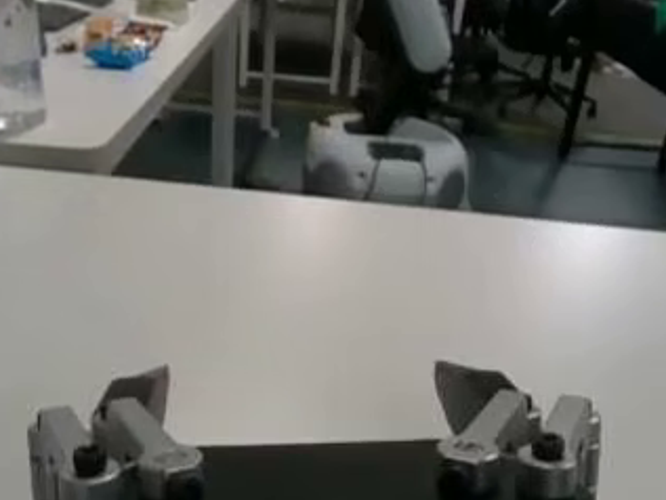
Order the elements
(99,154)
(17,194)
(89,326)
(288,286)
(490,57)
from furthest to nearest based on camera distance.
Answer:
1. (490,57)
2. (99,154)
3. (17,194)
4. (288,286)
5. (89,326)

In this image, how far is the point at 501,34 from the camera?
12.289 ft

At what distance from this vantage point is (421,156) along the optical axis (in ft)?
7.632

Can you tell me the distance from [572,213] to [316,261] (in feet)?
7.869

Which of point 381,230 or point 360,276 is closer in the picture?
point 360,276

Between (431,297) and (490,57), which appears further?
(490,57)

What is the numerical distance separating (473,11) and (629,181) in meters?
1.288

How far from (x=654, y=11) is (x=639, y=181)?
933mm

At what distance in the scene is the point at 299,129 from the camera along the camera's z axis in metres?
3.335

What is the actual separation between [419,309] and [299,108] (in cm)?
320.2

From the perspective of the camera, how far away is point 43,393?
14.94 inches

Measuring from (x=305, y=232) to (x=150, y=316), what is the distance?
0.559ft

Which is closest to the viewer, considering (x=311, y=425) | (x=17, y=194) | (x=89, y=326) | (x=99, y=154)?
(x=311, y=425)

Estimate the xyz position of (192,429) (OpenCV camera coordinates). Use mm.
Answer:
(-76, 96, 368)

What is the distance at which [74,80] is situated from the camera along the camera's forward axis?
2.980 feet

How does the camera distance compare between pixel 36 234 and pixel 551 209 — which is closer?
pixel 36 234

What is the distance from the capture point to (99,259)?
51.4cm

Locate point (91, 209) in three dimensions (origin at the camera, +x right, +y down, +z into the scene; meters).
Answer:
(-0.203, -0.034, 0.582)

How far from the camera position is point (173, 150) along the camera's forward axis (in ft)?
9.657

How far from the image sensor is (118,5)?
1.394 meters

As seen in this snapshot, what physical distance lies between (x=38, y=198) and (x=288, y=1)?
4.831 meters

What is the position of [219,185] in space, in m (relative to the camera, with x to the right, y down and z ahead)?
(-0.329, -0.182, 2.011)

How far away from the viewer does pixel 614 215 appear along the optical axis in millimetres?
2752
